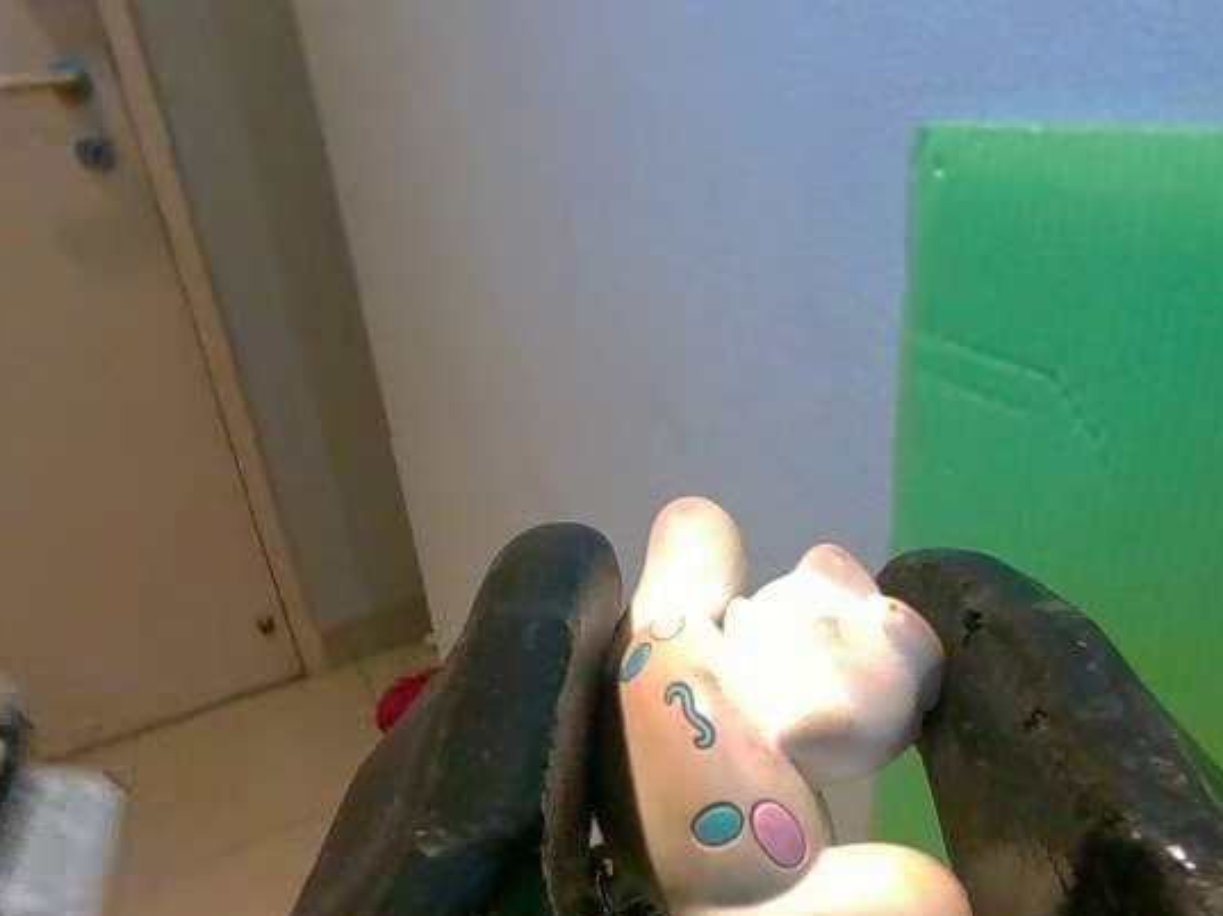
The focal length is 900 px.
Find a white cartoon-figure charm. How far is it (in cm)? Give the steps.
Position in the image: (780, 693)
Edge pixels: (625, 763), (915, 731)
Size in the image = √((915 − 625)² + (763 − 731)²) = 292 px
Physical size ≈ 2.7 cm
Depth = focal length × physical size / size in the image = 900 × 2.7 / 292 = 8.3 cm
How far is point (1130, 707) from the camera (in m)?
0.065
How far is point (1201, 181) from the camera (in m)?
0.135
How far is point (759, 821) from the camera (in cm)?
7.4
